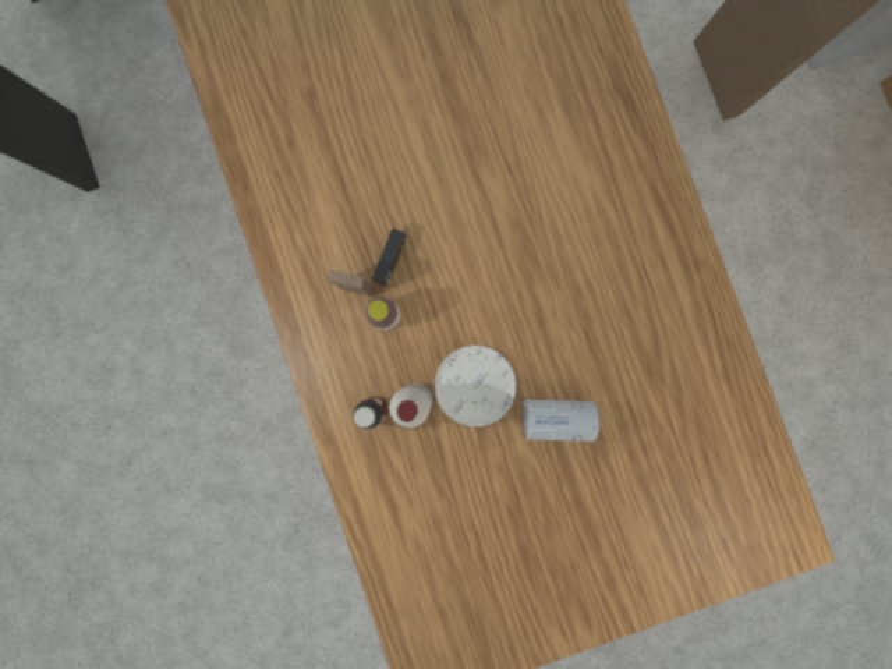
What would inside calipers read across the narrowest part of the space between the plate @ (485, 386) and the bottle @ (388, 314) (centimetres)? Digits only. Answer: 10.2
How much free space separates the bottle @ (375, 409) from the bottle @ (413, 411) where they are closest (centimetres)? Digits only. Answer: 1.8
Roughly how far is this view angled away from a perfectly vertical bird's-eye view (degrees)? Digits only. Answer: 2
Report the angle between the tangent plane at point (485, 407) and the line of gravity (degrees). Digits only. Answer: 90
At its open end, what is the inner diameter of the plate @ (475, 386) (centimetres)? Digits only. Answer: 13.7
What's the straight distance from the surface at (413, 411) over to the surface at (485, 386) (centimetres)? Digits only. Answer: 20.8
